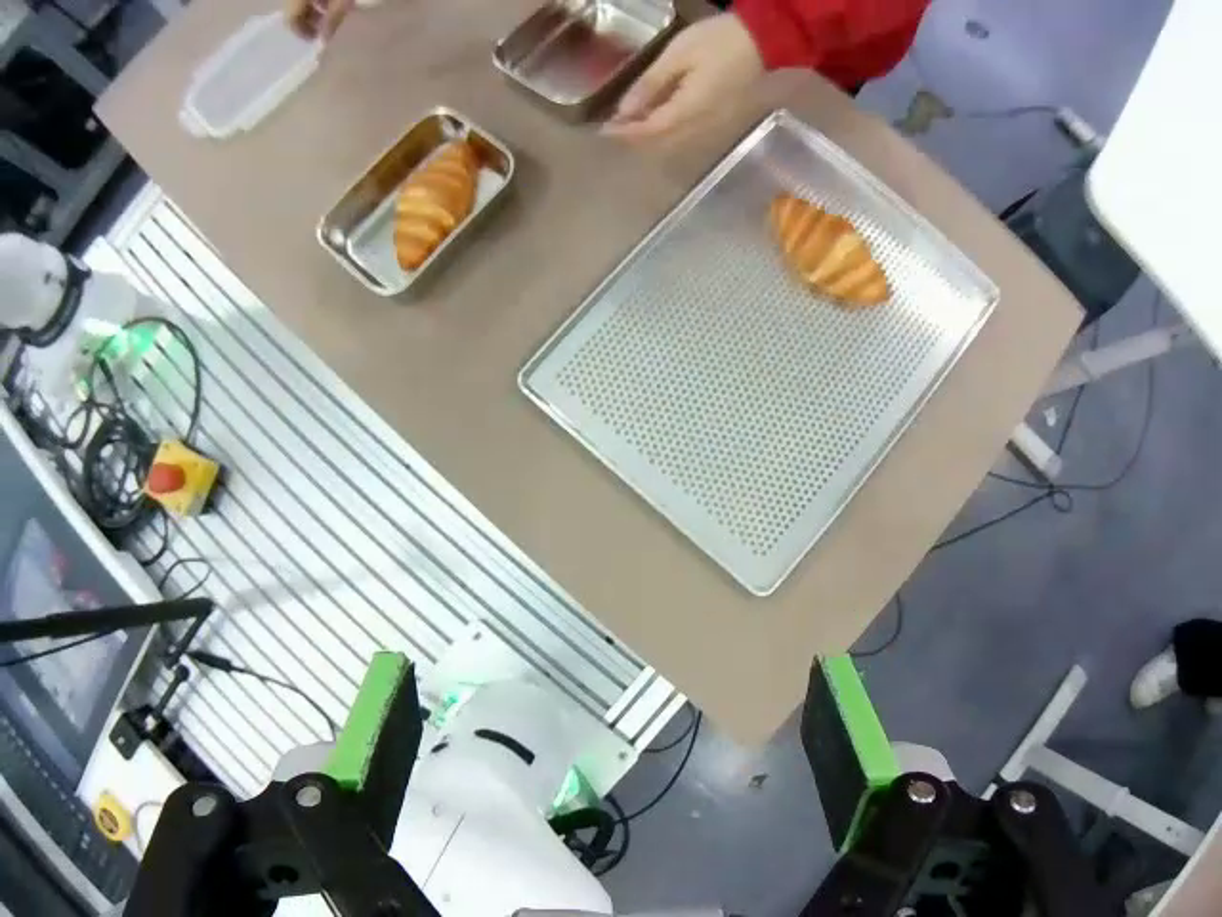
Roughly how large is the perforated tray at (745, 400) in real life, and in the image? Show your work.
Physical size ≈ 31.0 cm
Edges: (646, 237), (886, 450)
Size in pixels = √((886 − 646)² + (450 − 237)²) = 321 px
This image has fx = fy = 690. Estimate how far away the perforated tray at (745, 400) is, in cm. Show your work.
Distance = focal length × physical size / size in pixels = 690 × 31.0 / 321 = 66.6 cm
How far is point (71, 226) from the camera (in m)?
1.561
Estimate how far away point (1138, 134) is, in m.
0.657
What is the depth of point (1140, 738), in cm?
142.5
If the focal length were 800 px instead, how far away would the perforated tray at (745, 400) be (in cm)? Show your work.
Distance = focal length × physical size / size in pixels = 800 × 31.0 / 321 = 77.3 cm
